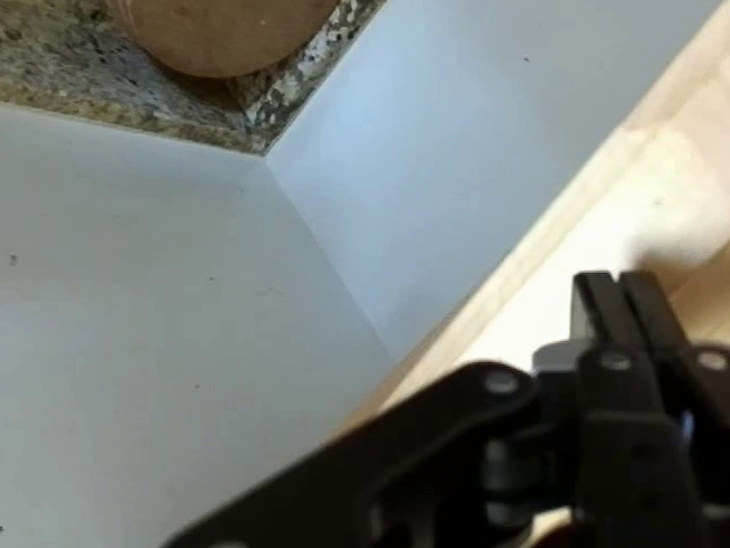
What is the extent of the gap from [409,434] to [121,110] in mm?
605

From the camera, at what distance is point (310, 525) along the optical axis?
93 mm

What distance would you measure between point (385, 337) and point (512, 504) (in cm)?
56.6

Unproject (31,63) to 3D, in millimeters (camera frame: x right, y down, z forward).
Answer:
(-236, -152, 624)

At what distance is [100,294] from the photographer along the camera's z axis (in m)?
0.53

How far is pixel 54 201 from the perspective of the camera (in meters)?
0.56

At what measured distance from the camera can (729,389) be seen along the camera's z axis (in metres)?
0.12

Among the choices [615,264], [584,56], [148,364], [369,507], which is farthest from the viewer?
[584,56]

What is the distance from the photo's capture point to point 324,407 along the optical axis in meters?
0.58

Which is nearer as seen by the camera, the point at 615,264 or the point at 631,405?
the point at 631,405

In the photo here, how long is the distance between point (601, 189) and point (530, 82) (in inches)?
17.68

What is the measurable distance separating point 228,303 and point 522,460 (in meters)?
0.49

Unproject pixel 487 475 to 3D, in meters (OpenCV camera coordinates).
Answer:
(0.018, 0.030, 0.120)

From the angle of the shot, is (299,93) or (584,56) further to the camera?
(299,93)

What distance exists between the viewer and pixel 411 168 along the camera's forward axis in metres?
0.68

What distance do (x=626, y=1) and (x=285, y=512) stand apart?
55.4 centimetres

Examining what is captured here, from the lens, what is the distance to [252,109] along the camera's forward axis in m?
0.77

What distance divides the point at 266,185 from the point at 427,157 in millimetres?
163

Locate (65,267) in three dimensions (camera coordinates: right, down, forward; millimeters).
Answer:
(-180, -4, 528)

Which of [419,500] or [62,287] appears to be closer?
[419,500]

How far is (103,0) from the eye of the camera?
2.127 ft

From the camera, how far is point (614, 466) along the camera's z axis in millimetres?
92

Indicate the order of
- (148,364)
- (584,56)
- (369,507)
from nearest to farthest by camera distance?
(369,507)
(148,364)
(584,56)
